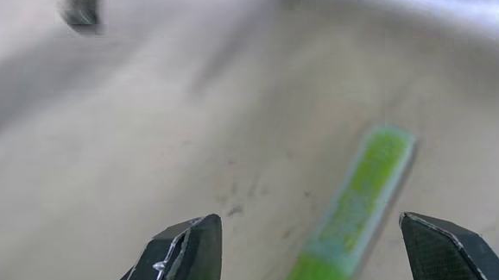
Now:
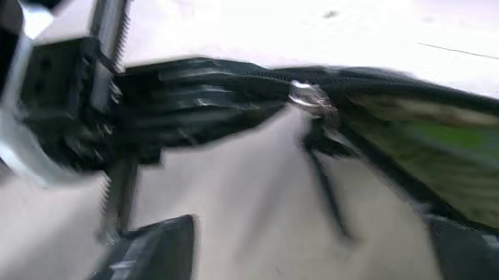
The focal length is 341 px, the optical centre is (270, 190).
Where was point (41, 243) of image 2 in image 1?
out of view
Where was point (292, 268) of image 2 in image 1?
[237, 160]
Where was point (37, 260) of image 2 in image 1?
out of view
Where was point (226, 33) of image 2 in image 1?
out of view
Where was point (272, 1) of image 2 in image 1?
out of view
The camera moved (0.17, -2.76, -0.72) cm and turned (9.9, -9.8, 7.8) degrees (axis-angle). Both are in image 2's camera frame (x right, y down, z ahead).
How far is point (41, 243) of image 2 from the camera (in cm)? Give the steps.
Same point in image 1: out of view, so can't triangulate
Depth by eye: about 28.3 cm
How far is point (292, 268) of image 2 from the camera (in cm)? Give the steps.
Same point in image 1: (237, 160)
Lens distortion: small
Corrected for the turn = (237, 160) rotated by (-9.9, 9.8, -7.8) degrees = (296, 220)
Shift in y = 220 - 268 = -48 px
Pixels from centre = 220 - 190 = 30 px
Depth = (focal length * move down - pixels from centre * move ahead) / shift = (341 * (-2.76) - 30 * (-0.72)) / (-48) = (-941.16 - (-21.6)) / (-48) = -919.56 / (-48) = 19.2 cm
